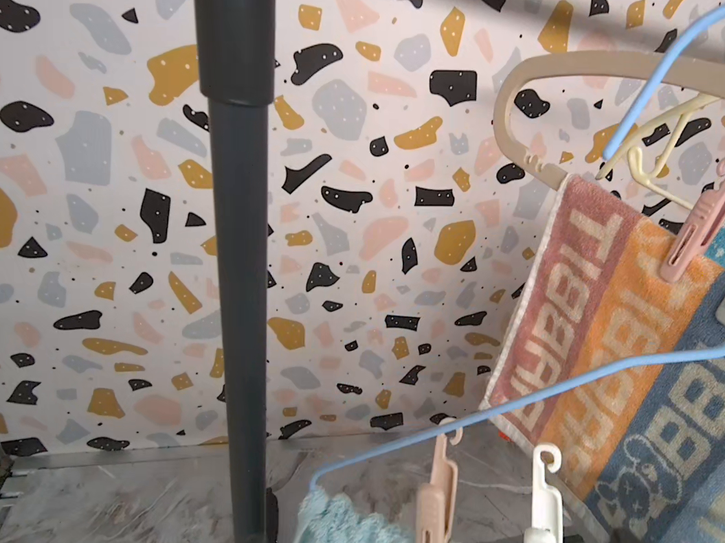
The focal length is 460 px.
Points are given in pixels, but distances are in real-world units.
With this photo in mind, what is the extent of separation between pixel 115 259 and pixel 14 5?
22.7 cm

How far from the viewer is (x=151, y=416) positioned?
2.246 ft

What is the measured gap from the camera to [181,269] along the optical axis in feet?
1.882

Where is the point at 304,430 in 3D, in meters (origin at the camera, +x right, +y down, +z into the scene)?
(-0.085, 0.237, 0.741)

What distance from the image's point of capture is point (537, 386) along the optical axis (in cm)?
38.3

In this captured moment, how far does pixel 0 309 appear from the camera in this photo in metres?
0.573

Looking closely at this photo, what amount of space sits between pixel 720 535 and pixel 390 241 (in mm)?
425

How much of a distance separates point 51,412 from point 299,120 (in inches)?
19.07

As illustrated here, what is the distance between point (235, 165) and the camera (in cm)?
19.3

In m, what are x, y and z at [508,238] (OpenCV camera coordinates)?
(0.202, -0.040, 0.607)

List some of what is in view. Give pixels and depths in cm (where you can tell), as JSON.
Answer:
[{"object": "pink clothespin", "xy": [701, 230], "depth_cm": 24.3}, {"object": "peach plastic clothespin", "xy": [435, 522]}]

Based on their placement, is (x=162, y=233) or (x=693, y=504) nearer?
(x=693, y=504)

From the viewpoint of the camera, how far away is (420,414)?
0.760m

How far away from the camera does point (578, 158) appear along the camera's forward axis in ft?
1.863

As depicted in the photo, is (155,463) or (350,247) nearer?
(350,247)

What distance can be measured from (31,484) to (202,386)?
0.751ft

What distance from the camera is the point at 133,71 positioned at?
1.528 feet

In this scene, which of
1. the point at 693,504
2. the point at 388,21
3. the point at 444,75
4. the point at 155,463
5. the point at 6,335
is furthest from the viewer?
the point at 155,463
